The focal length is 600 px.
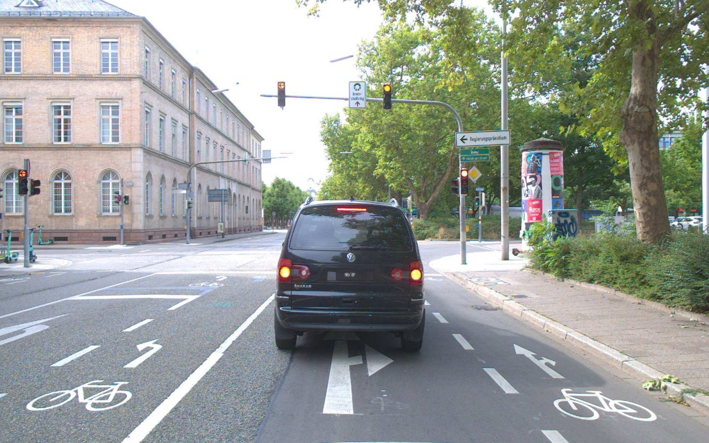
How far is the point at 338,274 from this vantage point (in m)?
6.44

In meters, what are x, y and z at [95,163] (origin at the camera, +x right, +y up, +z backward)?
(-16.31, 3.46, -38.23)

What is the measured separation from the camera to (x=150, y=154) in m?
40.2

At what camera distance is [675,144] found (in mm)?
43157

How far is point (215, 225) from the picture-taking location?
5872cm

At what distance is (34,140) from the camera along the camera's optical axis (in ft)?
125

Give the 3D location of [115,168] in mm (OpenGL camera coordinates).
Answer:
(-15080, 3209, -38255)

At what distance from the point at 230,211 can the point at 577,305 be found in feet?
196

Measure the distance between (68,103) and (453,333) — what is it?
36634 millimetres

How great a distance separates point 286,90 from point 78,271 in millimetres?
8797

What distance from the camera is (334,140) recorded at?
212ft

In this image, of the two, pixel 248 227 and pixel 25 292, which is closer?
pixel 25 292

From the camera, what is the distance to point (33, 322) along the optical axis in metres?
9.05

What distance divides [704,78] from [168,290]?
13189mm

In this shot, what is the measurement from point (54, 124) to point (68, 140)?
2.77 metres

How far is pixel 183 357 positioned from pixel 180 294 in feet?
19.7

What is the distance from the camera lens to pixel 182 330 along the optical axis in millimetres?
8320

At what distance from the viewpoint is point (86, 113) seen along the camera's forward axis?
1504 inches

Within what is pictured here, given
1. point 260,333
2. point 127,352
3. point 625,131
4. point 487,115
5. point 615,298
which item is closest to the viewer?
point 127,352

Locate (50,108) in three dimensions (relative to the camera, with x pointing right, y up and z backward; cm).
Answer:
(-1913, 677, -3817)

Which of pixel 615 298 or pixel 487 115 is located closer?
pixel 615 298

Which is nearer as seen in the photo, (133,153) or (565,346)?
(565,346)

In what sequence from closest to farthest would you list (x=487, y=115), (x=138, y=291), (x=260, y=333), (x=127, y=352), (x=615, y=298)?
(x=127, y=352), (x=260, y=333), (x=615, y=298), (x=138, y=291), (x=487, y=115)
